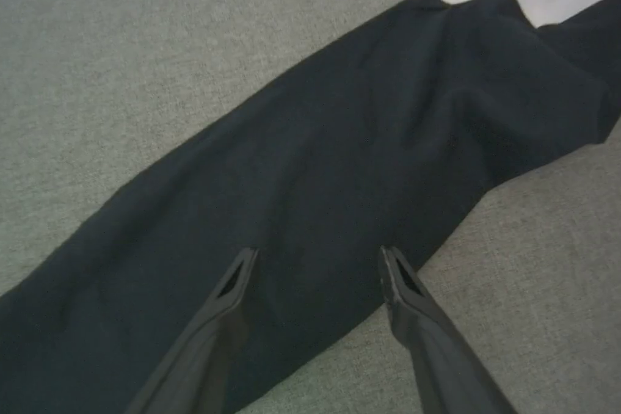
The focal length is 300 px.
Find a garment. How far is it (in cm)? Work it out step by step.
Position in the image: (455, 93)
Edges: (217, 121), (362, 319)
Apparent size = sqrt((362 - 217)^2 + (319 - 121)^2) = 245 px
Real size ≈ 12.1 cm
Distance from the camera = focal length * real size / apparent size = 300 * 12.1 / 245 = 14.8 cm
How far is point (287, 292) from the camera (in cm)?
13.7
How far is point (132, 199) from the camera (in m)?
0.138
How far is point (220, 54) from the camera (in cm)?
17.2
